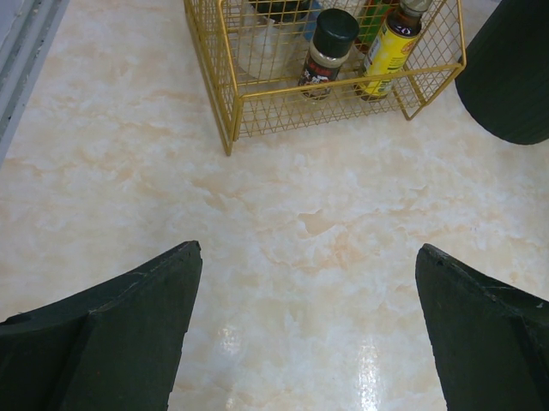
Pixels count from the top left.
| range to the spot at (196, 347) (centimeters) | 35.7 |
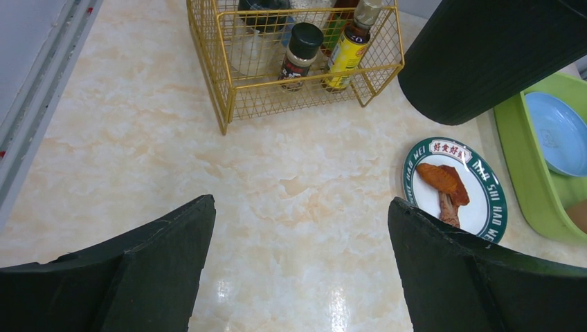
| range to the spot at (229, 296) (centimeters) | 35.8 |
